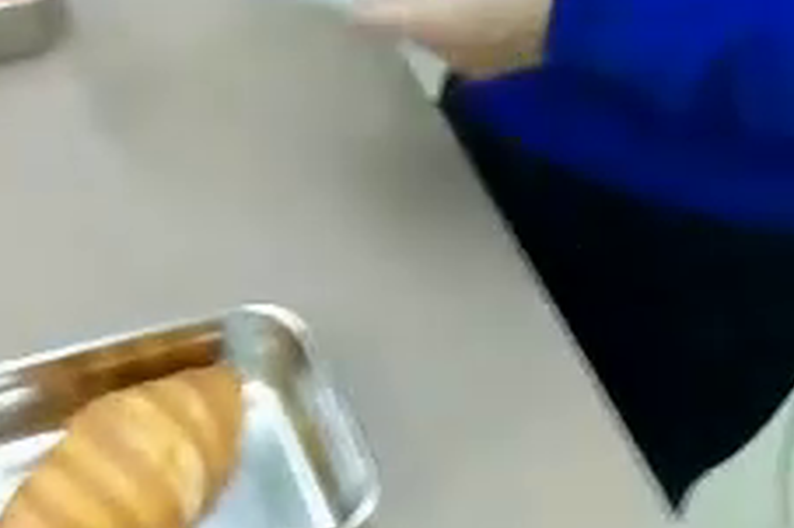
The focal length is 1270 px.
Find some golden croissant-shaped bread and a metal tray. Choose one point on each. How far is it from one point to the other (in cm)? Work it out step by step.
Golden croissant-shaped bread: at (141, 459), depth: about 55.7 cm
Metal tray: at (306, 491), depth: about 60.8 cm
Difference in the image plane: about 7.3 cm
Depth difference = 60.8 - 55.7 = 5.1 cm
Total distance = sqrt(difference in the image plane^2 + depth difference^2) = sqrt(7.3^2 + 5.1^2) = 8.9 cm
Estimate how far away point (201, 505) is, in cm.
57.5
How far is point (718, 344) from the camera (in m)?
0.764
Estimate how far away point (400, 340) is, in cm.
66.6
